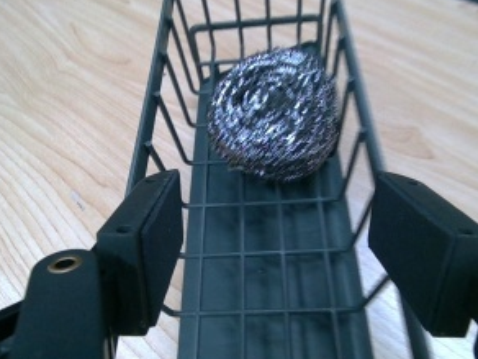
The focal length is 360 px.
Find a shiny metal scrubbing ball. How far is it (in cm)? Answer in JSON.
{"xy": [275, 112], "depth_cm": 16.1}
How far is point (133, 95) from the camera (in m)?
0.297
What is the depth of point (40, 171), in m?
0.265
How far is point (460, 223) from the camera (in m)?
0.073
